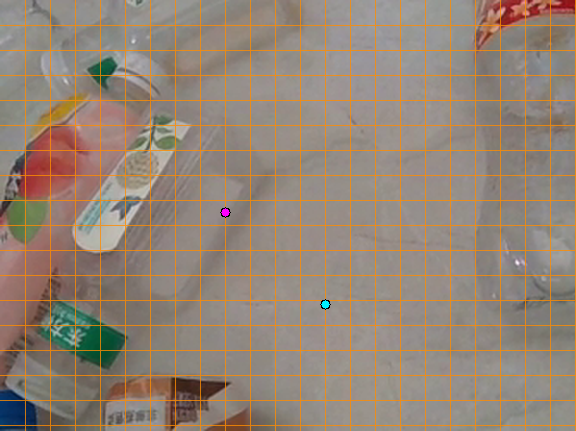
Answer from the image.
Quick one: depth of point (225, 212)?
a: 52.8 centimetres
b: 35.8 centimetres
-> b
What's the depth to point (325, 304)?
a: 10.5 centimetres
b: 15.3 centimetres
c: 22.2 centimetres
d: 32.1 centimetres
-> d
